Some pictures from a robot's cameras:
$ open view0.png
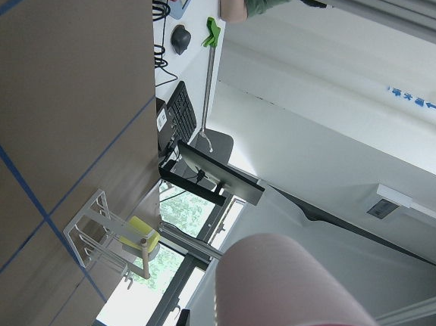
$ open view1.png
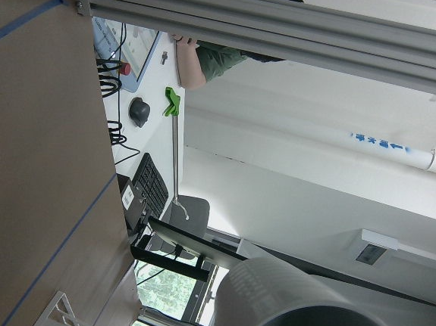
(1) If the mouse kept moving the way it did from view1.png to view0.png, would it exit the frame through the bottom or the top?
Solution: the top
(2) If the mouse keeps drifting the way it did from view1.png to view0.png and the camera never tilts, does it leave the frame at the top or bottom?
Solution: top
